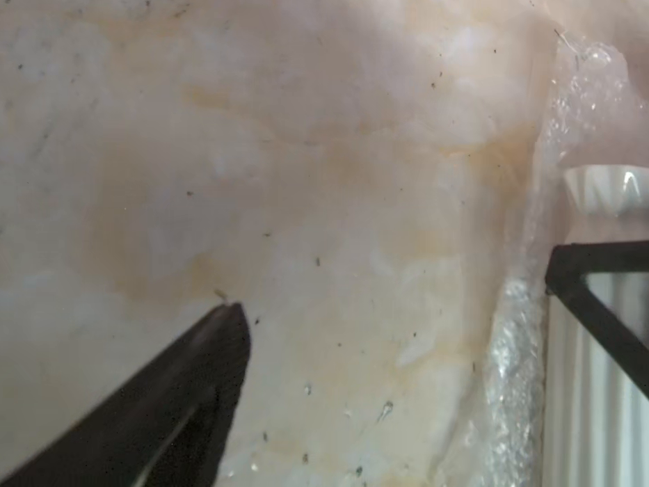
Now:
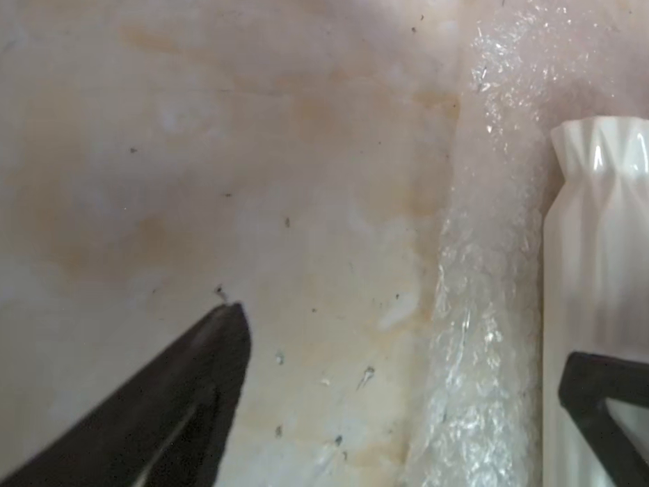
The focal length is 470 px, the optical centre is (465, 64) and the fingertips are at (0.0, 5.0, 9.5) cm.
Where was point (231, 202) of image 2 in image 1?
[270, 241]
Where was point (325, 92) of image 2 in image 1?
[353, 143]
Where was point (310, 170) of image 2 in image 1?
[338, 214]
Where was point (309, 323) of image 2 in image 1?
[334, 357]
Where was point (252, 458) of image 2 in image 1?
[280, 481]
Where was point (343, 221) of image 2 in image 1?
[366, 262]
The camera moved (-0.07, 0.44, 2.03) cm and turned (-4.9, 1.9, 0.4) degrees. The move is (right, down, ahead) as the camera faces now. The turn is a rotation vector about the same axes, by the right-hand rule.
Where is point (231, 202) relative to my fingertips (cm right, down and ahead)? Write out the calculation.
Same point in image 1: (270, 241)
Lens distortion: small
Corrected for the turn = (270, 241) rotated by (4.9, -1.9, -0.4) degrees = (258, 200)
Shift in x = 258 - 231 = 27 px
Pixels from centre = 258 - 465 = -207 px
Depth = (focal length × move right - pixels from centre × move ahead) / shift = (470 × (-0.07) - (-207) × 2.03) / 27 = (-32.9 - (-420.21)) / 27 = 387.31 / 27 = 14.3 cm
Right of the camera ≈ -7.1 cm
Down from the camera ≈ 3.9 cm
Offset = (right, down, depth) - fingertips = (-7.1, 3.9, 14.3) - (0.0, 5.0, 9.5) = (-7.1, -1.1, 4.8) cm
Would the fingertips close on that exact spot? no
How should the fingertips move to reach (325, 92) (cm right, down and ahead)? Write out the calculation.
Same point in image 1: (353, 143)
Lens distortion: small, but non-square pixels can throw off triangulation
Depth ≈ 17.5 cm
Right of the camera = (x - centre x) × depth / focal length = (325 - 465) × 17.5 / 470 = -5.2 cm
Down from the camera = (y - centre y) × depth / focal length = (92 - 64) × 17.5 / 470 = 1.0 cm
Offset = (right, down, depth) - fingertips = (-5.2, 1.0, 17.5) - (0.0, 5.0, 9.5) = (-5.2, -4.0, 8.0) cm
Would the fingertips close on that exact spot? no
